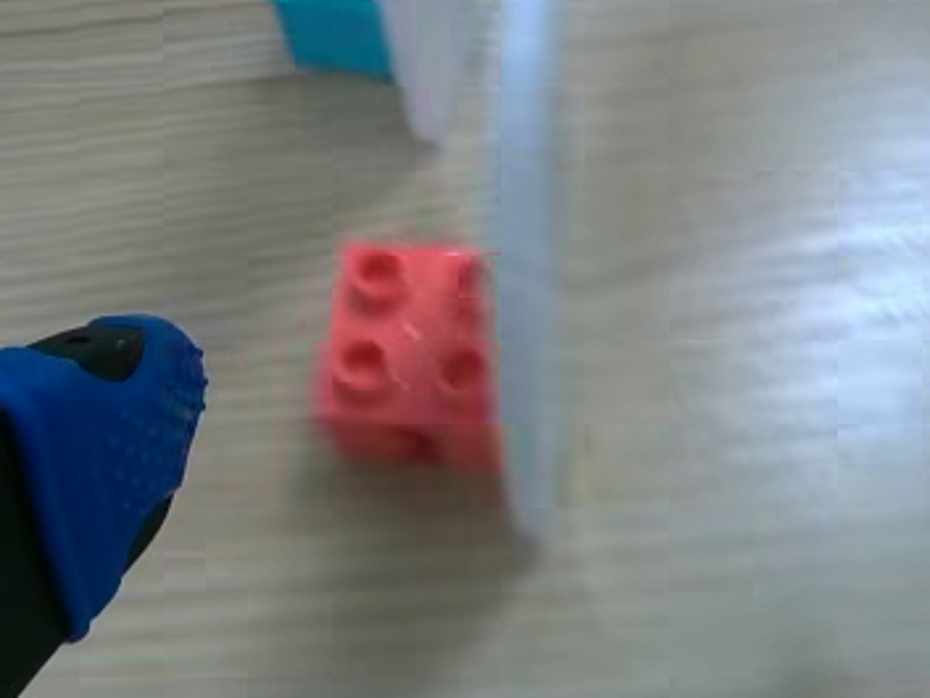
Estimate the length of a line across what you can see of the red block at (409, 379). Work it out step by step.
Actual size ≈ 3.7 cm
Edges: (404, 461), (419, 246)
Size in the image = √((419 - 404)² + (461 - 246)²) = 216 px
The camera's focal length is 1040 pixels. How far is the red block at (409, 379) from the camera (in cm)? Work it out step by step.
Distance from the camera = focal length × actual size / size in the image = 1040 × 3.7 / 216 = 17.8 cm
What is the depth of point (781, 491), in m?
0.18
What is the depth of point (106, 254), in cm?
20.8
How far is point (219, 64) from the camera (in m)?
0.23
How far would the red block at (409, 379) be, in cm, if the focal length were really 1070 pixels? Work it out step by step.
Distance from the camera = focal length × actual size / size in the image = 1070 × 3.7 / 216 = 18.3 cm
